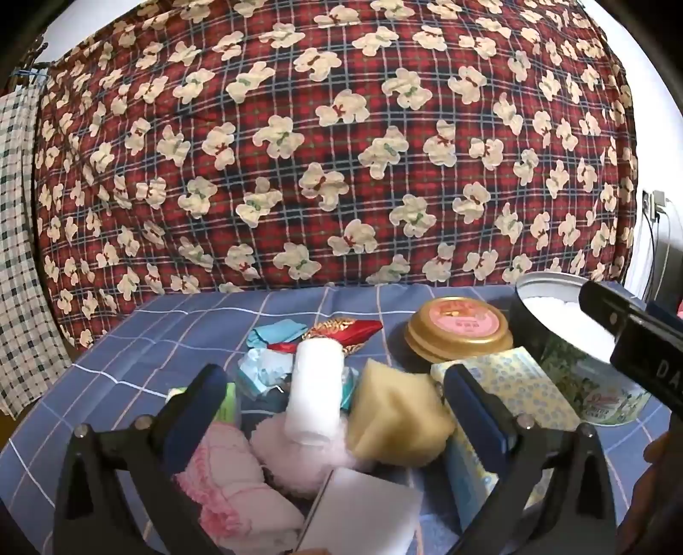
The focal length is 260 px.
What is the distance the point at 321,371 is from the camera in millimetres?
172

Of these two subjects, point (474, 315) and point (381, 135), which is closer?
point (474, 315)

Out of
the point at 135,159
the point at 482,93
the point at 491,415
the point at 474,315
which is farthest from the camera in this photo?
the point at 135,159

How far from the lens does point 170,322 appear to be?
1.184 feet

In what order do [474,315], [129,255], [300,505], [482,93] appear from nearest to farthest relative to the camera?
[300,505]
[474,315]
[482,93]
[129,255]

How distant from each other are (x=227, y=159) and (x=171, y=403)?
0.38 m

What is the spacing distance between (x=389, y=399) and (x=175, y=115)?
50.0 cm

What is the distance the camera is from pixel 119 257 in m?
0.45

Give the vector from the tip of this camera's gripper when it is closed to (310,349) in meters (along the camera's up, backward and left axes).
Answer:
(-0.008, -0.059, 0.017)

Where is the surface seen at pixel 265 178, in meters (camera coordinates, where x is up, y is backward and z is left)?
(0.173, -0.360, 0.104)

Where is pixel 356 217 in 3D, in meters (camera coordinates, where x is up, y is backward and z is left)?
(0.115, -0.391, -0.035)

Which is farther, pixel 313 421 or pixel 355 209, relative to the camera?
pixel 355 209

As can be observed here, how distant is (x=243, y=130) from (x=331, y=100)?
0.460 feet

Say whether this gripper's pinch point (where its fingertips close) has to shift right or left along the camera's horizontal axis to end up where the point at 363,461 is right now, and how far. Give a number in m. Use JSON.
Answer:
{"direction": "right", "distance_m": 0.019}

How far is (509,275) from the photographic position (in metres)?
0.44

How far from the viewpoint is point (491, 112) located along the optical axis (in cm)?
30.2

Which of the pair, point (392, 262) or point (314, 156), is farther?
point (392, 262)

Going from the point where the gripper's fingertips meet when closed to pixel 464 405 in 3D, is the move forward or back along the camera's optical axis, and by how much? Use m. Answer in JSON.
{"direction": "back", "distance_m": 0.045}

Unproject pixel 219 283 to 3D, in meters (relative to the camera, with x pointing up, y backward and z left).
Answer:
(0.017, -0.470, 0.221)

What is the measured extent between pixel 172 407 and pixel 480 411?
0.11 metres

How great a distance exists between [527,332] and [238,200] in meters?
0.43

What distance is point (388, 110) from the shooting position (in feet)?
1.02

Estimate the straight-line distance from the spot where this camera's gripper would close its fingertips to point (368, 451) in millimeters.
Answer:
66

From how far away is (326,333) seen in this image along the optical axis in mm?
260

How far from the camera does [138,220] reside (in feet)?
1.29

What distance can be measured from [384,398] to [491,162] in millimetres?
419

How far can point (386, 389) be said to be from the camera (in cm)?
15.3
